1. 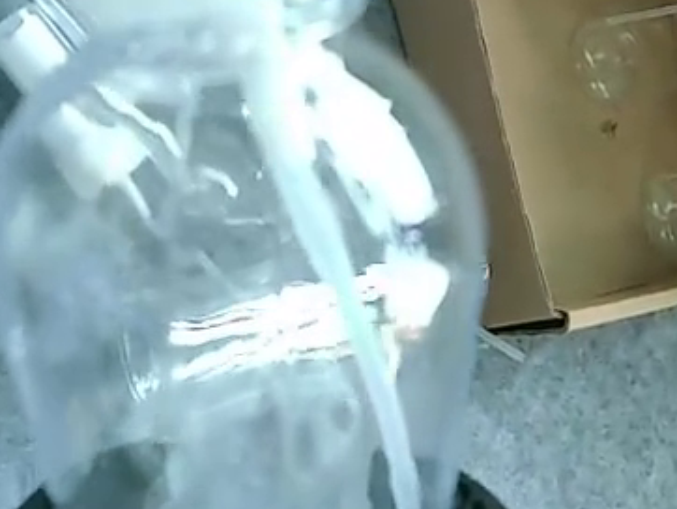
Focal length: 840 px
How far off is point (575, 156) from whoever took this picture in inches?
13.4 inches.

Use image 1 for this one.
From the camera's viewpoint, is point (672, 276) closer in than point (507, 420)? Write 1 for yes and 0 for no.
0

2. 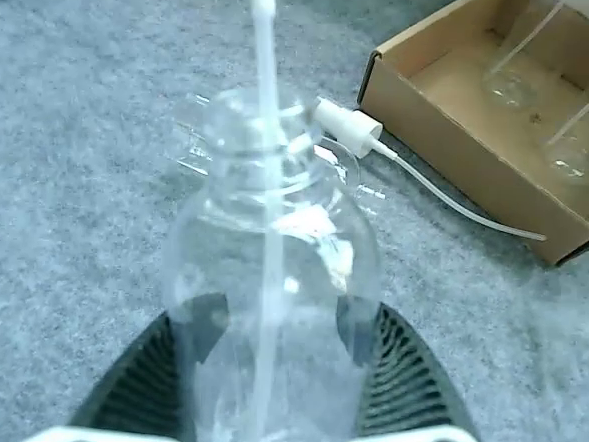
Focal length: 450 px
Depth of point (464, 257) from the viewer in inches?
9.4 inches.

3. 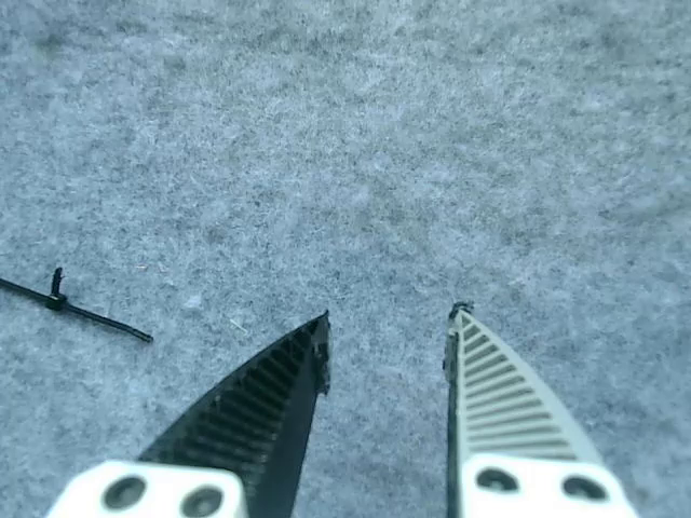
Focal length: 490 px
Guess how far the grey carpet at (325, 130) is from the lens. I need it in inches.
6.1 inches.

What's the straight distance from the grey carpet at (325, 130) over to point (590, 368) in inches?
4.3 inches.

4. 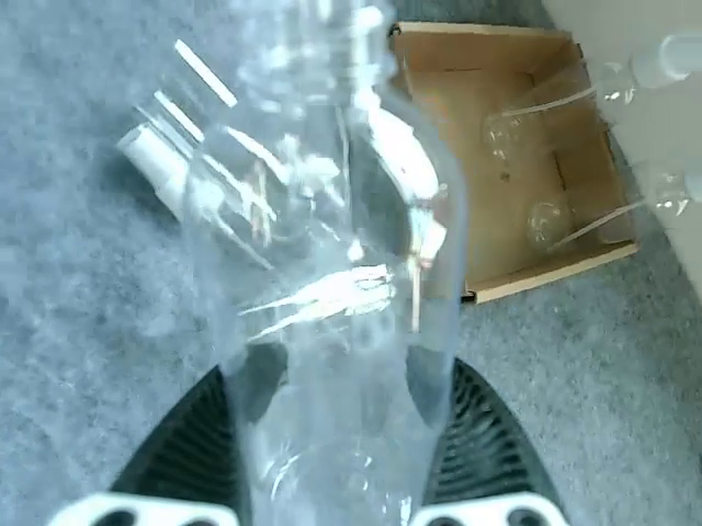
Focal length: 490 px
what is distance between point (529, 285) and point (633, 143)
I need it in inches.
8.5 inches.

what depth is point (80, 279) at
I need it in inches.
8.0 inches.

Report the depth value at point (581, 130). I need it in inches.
13.1 inches.

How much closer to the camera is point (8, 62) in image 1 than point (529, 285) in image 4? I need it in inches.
2.0 inches.

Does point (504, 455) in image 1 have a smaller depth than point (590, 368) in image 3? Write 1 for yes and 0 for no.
0

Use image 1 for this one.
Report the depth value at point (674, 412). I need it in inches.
13.4 inches.

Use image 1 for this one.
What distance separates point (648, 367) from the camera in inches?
13.3 inches.

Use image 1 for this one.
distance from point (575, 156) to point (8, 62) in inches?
8.5 inches.

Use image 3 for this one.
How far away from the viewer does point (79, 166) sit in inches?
6.4 inches.

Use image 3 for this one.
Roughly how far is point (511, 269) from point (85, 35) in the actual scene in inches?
6.3 inches.

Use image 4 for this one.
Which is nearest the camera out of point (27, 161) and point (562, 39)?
Point (27, 161).

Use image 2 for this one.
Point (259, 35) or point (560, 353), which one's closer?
Point (560, 353).

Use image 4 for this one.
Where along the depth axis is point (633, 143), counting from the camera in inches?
15.9 inches.

